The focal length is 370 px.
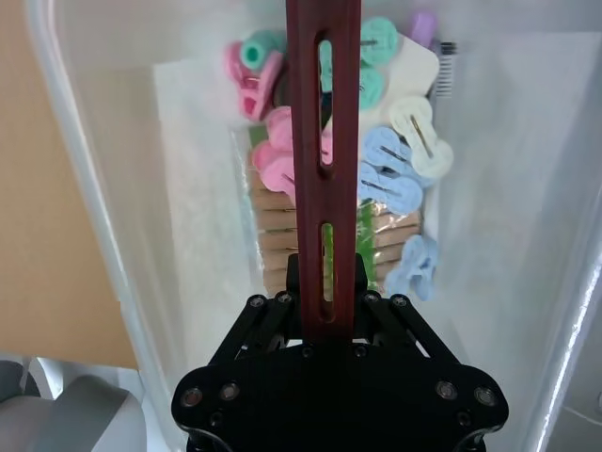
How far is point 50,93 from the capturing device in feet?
1.040

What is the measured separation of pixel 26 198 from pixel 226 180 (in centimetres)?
22.6

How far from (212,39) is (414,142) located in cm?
15.3

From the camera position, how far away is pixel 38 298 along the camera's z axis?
1.406 feet

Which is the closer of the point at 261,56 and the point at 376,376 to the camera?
the point at 376,376

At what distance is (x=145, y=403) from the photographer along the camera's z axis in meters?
0.558

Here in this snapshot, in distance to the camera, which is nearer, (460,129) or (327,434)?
(327,434)

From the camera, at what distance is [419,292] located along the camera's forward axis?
299mm

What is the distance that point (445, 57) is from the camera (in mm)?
234

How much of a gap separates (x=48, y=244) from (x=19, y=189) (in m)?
0.063

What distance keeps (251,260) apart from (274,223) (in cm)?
7.2

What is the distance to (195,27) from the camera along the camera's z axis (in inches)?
9.80

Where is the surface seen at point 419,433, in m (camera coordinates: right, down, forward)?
(0.032, 0.055, 0.098)

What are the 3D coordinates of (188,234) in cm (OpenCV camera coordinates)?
(-9.9, 0.7, 33.3)

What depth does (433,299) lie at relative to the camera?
317mm

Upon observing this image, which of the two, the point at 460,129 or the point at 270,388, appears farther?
the point at 460,129

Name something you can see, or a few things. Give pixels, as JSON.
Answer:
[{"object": "dark red slotted handle bar", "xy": [324, 169]}]

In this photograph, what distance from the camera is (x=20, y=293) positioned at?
1.406 feet
